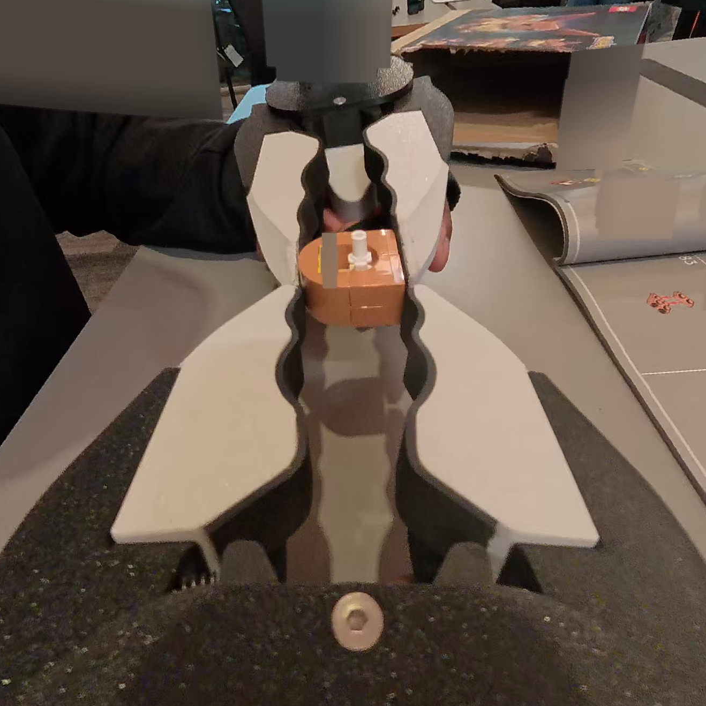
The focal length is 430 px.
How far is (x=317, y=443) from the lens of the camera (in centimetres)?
20.9

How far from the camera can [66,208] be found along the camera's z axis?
0.340 metres

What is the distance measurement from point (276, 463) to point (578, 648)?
0.047 meters

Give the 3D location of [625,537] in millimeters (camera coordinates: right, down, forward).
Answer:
(40, 26, 65)

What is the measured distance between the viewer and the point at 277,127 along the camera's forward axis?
19.0 cm

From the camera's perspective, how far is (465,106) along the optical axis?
516 mm

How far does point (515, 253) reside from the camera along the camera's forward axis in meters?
0.297

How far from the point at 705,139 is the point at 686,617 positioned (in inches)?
19.90

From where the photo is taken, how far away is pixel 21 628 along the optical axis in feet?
0.180

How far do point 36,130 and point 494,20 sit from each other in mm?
536

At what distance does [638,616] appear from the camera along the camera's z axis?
56mm

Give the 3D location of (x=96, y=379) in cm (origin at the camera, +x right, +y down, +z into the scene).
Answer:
(-14.8, 1.3, 25.3)

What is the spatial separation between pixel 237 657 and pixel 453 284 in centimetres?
25.7

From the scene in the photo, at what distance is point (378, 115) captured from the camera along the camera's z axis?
0.186m

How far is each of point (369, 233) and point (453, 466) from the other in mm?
93

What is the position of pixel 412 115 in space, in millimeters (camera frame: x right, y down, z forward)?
(26, -105, 181)

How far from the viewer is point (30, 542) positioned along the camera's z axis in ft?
0.207
